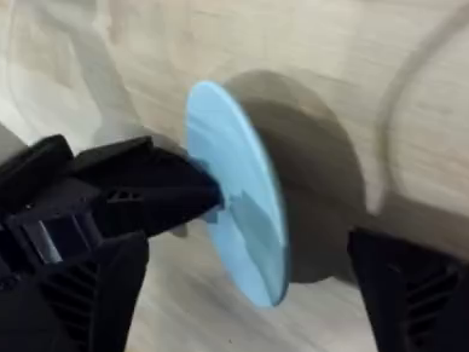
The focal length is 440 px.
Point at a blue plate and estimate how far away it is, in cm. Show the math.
Pixel: (241, 207)
Edge pixels: (211, 81), (269, 306)
Size in pixels = √((269 − 211)² + (306 − 81)²) = 232 px
True size ≈ 10.7 cm
Distance = focal length × true size / size in pixels = 440 × 10.7 / 232 = 20.3 cm
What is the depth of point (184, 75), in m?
0.251
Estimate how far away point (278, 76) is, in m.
0.206
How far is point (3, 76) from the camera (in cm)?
43.4
